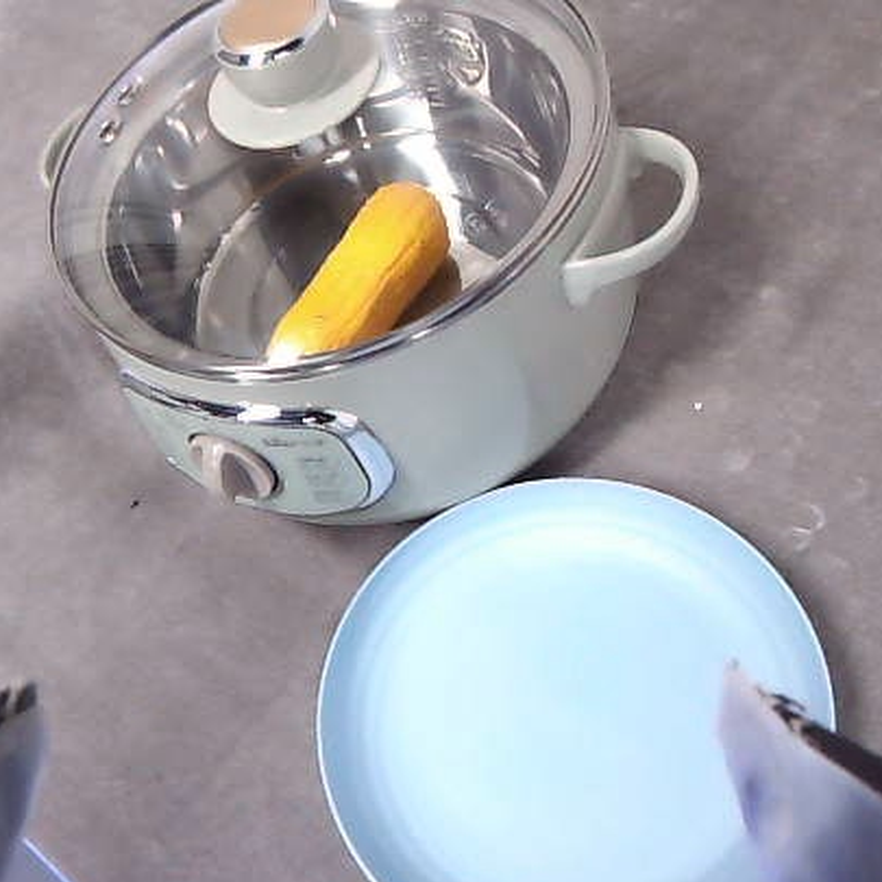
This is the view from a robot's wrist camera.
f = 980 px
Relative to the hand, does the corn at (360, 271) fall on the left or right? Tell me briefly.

Left, judging by the image.

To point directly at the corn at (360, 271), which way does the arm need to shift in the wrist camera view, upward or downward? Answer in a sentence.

The answer is up.

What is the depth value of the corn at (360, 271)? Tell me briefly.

0.439 metres or so.

